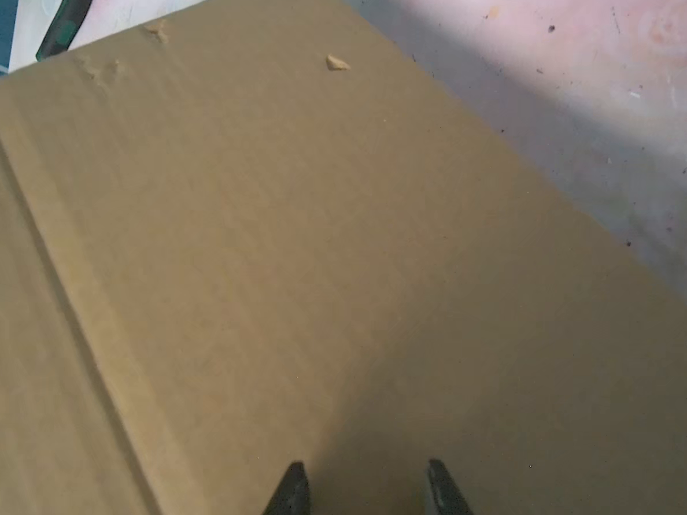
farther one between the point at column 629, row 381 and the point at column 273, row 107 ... the point at column 273, row 107
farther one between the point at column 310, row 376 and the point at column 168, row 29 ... the point at column 168, row 29
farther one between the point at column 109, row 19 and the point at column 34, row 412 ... the point at column 109, row 19
